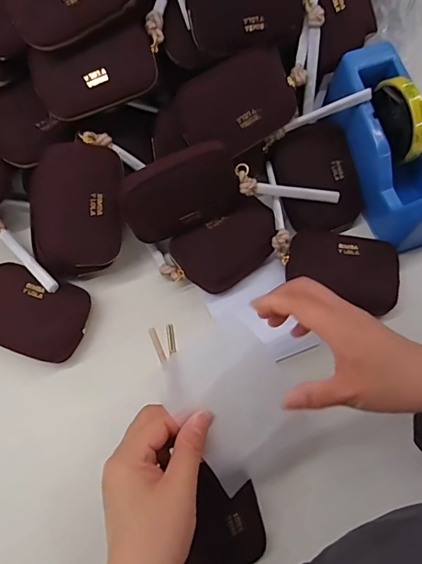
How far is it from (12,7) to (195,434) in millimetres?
415

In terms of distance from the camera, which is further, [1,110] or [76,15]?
[1,110]

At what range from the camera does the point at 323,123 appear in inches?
18.87

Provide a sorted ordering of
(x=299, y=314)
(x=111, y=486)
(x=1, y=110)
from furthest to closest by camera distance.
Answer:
1. (x=1, y=110)
2. (x=299, y=314)
3. (x=111, y=486)

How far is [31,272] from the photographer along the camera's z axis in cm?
43.8

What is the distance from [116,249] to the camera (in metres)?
0.432

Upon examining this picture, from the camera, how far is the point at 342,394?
297 millimetres

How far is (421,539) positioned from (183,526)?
165 millimetres

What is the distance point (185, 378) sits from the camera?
338mm

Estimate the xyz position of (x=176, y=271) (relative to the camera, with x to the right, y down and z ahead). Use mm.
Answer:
(-36, -10, 452)

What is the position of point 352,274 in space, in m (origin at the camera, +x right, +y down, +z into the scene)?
(0.144, -0.007, 0.436)

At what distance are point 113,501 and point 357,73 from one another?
1.462ft

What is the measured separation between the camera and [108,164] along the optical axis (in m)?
0.421

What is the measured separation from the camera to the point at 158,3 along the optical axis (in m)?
0.430

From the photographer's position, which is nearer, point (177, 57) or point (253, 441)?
point (253, 441)

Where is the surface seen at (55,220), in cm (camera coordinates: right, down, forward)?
(-15.1, -6.0, 41.8)

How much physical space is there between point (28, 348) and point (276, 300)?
0.251 metres

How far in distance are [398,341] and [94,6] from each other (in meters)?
0.400

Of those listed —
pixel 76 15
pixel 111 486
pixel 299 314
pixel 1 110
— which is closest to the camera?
pixel 111 486

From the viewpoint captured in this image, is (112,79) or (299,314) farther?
(112,79)

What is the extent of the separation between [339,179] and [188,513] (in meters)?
0.358

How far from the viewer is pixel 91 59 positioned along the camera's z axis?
0.414 m

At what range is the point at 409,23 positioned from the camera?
0.554 m
